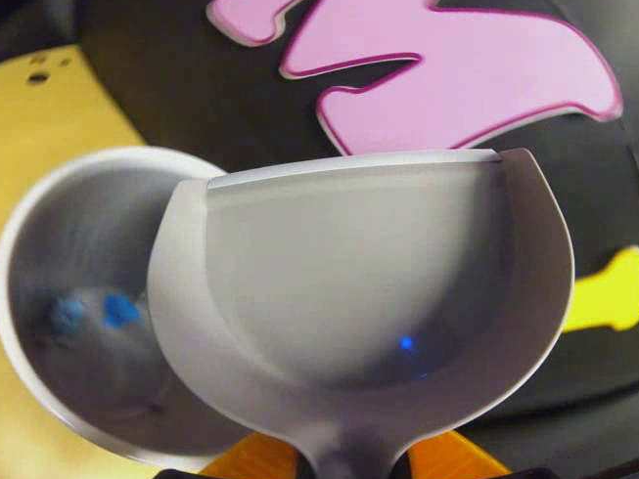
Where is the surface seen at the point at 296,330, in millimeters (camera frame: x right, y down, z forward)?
(-12, 52, 151)

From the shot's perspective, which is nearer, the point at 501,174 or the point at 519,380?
the point at 519,380

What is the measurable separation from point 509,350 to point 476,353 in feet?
0.061

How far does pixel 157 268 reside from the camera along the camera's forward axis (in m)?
0.139

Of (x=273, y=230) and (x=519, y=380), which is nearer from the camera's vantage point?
(x=519, y=380)

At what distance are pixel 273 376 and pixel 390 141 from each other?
0.869 ft

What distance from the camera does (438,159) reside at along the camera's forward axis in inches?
6.22

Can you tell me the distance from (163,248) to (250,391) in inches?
3.52

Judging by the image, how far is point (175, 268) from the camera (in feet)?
0.489

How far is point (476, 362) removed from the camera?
0.117m

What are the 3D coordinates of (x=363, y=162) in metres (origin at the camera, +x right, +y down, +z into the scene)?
(0.023, -0.047, 0.163)

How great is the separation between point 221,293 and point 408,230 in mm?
106

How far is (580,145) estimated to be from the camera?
0.700 ft

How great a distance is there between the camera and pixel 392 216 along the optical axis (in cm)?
15.8

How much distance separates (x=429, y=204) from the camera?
155 mm

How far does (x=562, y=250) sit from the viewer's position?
0.111 metres

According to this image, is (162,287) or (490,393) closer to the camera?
(490,393)

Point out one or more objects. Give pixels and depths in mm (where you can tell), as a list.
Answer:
- dustpan [367,292]: 150 mm
- garbage bin [85,303]
